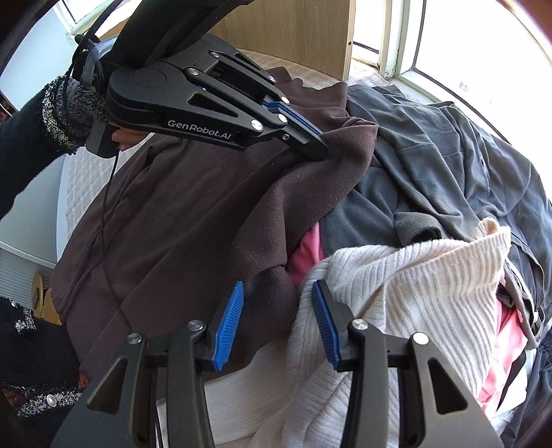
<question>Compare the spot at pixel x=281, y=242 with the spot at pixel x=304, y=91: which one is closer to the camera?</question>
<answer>the spot at pixel x=281, y=242</answer>
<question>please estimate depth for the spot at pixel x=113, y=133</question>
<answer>4.4 in</answer>
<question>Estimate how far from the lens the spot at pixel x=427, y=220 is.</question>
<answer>4.4 in</answer>
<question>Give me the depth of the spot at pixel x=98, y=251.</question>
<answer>8.9 in</answer>
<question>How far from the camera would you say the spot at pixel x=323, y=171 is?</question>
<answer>5.9 in</answer>
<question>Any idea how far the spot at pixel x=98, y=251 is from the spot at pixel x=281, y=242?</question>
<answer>10.7 in</answer>
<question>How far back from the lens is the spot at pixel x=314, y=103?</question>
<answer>9.6 in</answer>
